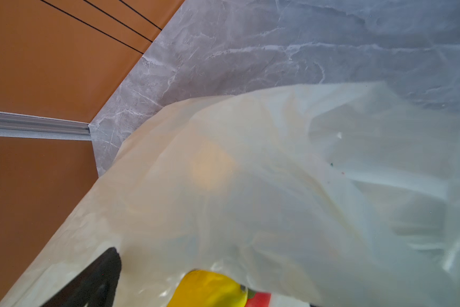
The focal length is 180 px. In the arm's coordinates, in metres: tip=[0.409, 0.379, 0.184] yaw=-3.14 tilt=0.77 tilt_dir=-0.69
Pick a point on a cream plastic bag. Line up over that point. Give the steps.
Cream plastic bag: at (348, 156)
Spot straight below the gripper: (288, 196)
Error right in the picture ≈ 0.061 m
Error up in the picture ≈ 0.048 m
Picture right, in the arm's axes = (cos(yaw), sin(yaw)) = (cos(-3.14), sin(-3.14)) = (-1.000, -0.002)
Picture up, in the arm's axes = (-sin(yaw), cos(yaw)) = (0.002, -1.000)
Move = error right × picture right + error up × picture up = 0.061 × (-1.000, -0.002) + 0.048 × (0.002, -1.000) = (-0.061, -0.048) m
New position = tip + move = (0.409, 0.379) + (-0.061, -0.048) = (0.348, 0.331) m
Length of the move = √((-0.061)² + (-0.048)²) = 0.078 m
Lined up before the move (within 0.02 m)? 0.078 ≥ 0.02, so no
